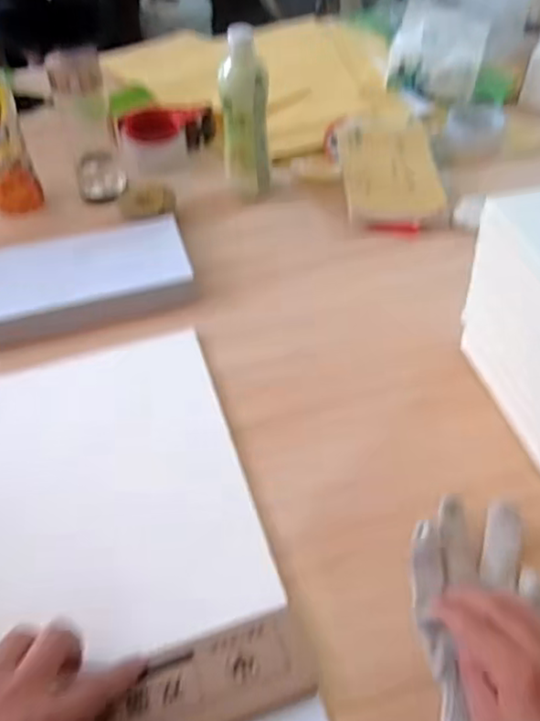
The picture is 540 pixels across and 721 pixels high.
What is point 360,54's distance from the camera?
1.081 meters

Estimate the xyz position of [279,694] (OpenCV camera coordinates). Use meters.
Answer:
(0.007, 0.229, 0.459)

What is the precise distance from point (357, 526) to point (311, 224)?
1.314 feet

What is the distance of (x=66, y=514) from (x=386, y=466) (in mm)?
295

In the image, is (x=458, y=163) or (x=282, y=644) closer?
(x=282, y=644)

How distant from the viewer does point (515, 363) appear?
1.917 feet

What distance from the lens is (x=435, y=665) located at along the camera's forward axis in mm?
466

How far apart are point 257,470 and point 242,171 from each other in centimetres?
43.7

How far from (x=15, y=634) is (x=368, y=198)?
2.036 ft

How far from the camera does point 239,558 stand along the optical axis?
62.5 centimetres

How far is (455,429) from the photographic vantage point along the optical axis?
2.015 ft

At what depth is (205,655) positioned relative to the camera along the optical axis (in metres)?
0.477

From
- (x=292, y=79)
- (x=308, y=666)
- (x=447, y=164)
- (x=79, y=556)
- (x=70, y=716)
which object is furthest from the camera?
(x=292, y=79)

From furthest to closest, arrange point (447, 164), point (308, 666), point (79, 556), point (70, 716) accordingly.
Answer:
point (447, 164) → point (79, 556) → point (308, 666) → point (70, 716)

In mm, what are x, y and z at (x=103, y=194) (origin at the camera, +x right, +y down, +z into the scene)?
(-231, -232, 879)

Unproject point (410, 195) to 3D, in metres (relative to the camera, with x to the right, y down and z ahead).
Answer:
(0.186, -0.219, 0.825)

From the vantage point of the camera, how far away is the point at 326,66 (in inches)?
41.89

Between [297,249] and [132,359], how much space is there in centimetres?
24.2

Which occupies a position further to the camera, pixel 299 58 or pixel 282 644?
pixel 299 58

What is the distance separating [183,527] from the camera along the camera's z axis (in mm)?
629

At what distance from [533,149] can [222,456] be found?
0.654 m

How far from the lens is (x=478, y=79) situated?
100.1cm
